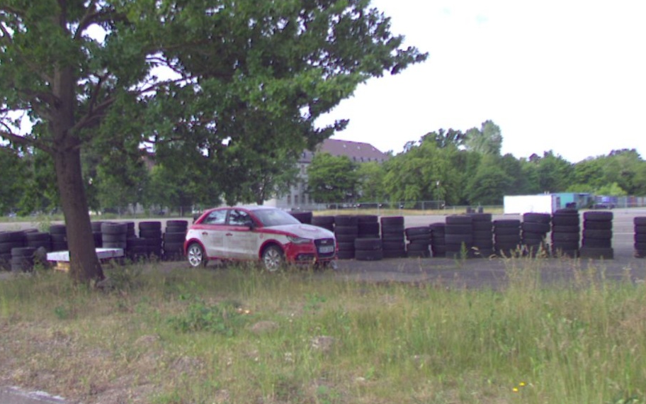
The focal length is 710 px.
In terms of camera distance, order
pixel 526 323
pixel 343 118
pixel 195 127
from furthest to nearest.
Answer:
pixel 343 118 > pixel 195 127 > pixel 526 323

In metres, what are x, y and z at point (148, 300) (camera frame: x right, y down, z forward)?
(-2.38, 1.31, 9.42)

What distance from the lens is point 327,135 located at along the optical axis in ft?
35.2

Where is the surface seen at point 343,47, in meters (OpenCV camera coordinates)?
(0.27, -2.09, 10.03)

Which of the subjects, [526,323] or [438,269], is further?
[438,269]

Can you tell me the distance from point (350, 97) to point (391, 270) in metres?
8.59

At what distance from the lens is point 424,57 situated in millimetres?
10105

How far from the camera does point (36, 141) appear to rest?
12021mm

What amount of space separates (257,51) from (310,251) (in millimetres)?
7276

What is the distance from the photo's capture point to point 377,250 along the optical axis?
708 inches

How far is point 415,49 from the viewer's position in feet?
33.4

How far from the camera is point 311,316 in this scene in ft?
26.2

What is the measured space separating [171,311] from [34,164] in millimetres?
6727

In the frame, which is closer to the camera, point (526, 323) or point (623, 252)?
point (526, 323)

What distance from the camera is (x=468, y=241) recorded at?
711 inches

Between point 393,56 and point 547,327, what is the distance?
4.95m

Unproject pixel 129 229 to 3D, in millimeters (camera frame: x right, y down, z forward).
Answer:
(-5170, 717, 18459)

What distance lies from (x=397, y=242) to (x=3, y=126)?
36.5 ft

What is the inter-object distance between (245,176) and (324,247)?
2724mm

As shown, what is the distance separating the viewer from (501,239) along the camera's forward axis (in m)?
18.4

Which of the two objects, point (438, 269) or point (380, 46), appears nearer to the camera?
point (380, 46)

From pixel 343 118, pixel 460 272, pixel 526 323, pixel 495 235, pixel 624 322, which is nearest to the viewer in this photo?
pixel 624 322

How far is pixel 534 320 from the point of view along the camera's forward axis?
21.4 ft
